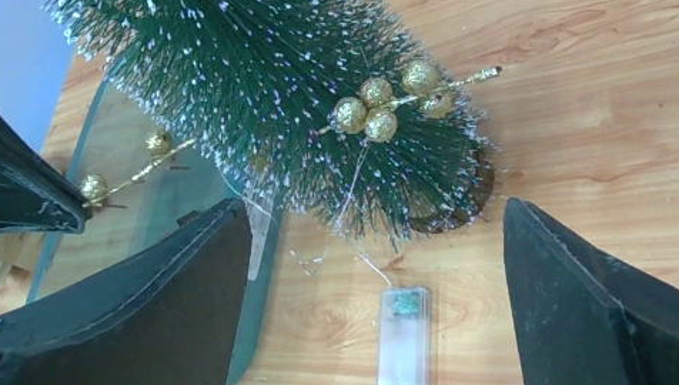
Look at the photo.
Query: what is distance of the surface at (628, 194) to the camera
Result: The depth is 0.370 m.
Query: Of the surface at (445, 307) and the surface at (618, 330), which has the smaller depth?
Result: The surface at (618, 330) is closer.
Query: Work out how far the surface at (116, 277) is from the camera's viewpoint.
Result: 0.102 m from the camera.
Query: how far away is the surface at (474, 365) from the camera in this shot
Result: 0.395 m from the camera.
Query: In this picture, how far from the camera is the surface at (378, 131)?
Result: Estimated at 0.249 m.
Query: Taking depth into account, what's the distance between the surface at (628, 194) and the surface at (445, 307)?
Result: That's roughly 0.141 m.
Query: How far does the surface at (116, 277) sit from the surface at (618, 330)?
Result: Around 0.076 m, point to point.
